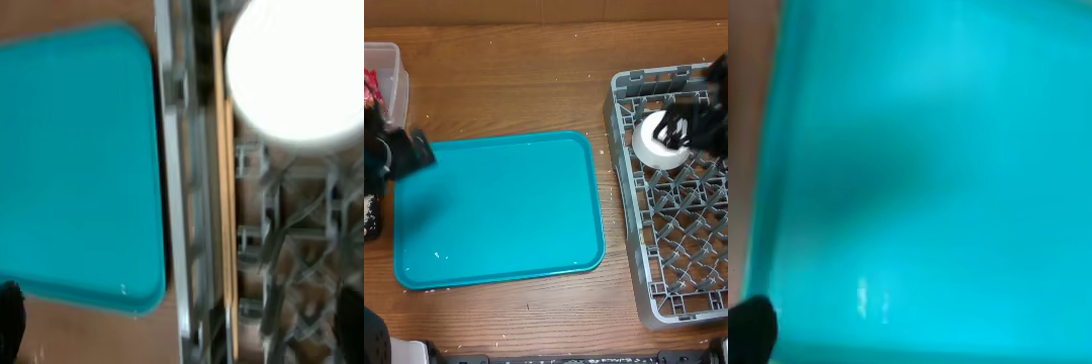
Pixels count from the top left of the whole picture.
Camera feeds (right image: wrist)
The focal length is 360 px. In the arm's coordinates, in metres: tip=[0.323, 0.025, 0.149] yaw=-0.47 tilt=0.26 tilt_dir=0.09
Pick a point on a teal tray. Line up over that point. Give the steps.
Teal tray: at (1010, 178)
Going straight down, the gripper lands at: (894, 168)
Offset right in the picture ≈ 0.084 m
Offset up in the picture ≈ -0.011 m
Picture right, in the arm's axes = (cos(yaw), sin(yaw)) = (cos(-0.47), sin(-0.47)) = (0.892, -0.453)
Picture up, in the arm's axes = (-sin(yaw), cos(yaw)) = (0.453, 0.892)
Move = offset right * picture right + offset up * picture up = 0.084 * (0.892, -0.453) + (-0.011) * (0.453, 0.892) = (0.070, -0.048) m
Goal = tip + move = (0.323, 0.025) + (0.070, -0.048) = (0.393, -0.023) m
Length of the move = sqrt(0.070^2 + (-0.048)^2) = 0.085 m
Lined up already (within 0.02 m)? 0.085 >= 0.02, so no
